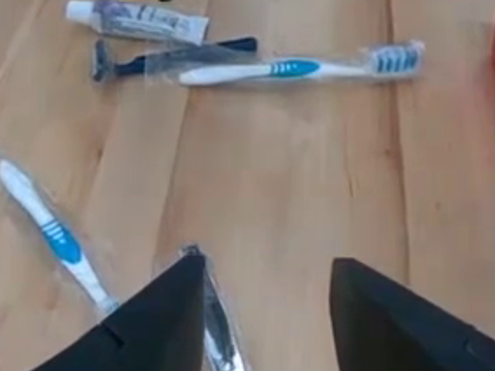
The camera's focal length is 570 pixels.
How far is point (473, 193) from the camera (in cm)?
32.8
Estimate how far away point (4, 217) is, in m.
0.329
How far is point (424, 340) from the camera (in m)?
0.071
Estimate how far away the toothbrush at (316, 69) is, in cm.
37.2
